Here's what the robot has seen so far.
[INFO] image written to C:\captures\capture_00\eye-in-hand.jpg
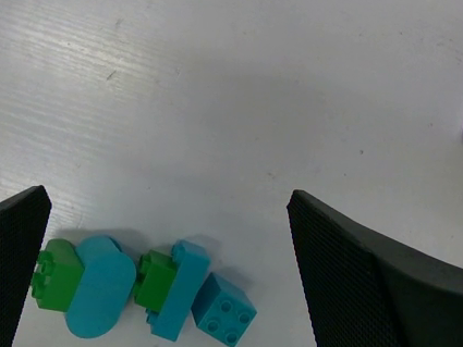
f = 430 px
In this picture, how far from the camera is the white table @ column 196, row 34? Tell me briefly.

31.3 centimetres.

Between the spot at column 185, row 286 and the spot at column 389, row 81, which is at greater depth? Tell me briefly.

The spot at column 389, row 81 is the more distant one.

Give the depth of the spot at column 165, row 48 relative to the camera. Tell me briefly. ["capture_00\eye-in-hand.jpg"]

The depth is 30.9 centimetres.

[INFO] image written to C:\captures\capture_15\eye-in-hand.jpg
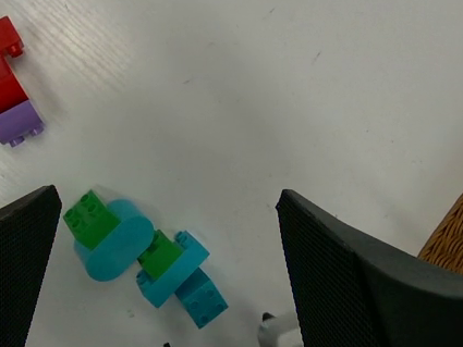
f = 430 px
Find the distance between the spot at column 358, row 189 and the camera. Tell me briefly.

45.7 centimetres or so.

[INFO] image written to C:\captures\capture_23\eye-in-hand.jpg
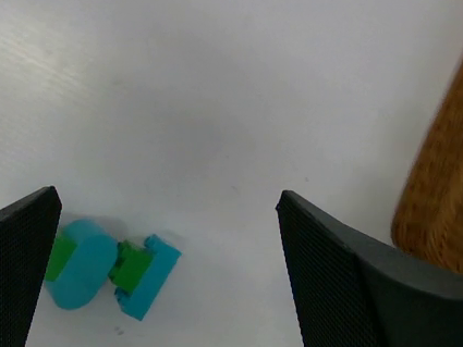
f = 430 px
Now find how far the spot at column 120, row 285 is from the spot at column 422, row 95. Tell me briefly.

Straight line: 36.9 centimetres.

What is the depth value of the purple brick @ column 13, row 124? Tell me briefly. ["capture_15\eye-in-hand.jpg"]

Looks like 27.1 centimetres.

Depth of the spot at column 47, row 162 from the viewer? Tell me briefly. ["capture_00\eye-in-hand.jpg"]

30.0 centimetres or so.

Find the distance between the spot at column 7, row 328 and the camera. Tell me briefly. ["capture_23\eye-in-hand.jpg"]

Its depth is about 10.6 centimetres.

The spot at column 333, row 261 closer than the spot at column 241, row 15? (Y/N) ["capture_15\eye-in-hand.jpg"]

Y

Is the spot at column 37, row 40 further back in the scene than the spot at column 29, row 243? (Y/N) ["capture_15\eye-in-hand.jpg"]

Y

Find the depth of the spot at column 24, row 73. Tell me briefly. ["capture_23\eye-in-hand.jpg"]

The camera is 31.7 centimetres from the spot at column 24, row 73.

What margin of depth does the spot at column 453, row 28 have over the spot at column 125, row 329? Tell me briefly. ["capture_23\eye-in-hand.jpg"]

That's about 11.8 centimetres.

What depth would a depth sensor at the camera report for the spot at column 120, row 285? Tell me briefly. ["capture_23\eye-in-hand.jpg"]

Somewhere near 33.4 centimetres.

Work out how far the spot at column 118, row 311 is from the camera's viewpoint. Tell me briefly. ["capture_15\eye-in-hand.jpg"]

Roughly 37.7 centimetres from the viewpoint.

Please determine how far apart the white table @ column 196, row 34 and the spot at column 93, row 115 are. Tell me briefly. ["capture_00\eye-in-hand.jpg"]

9.8 centimetres or so.

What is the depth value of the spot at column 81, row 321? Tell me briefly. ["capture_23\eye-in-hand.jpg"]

Looks like 35.4 centimetres.

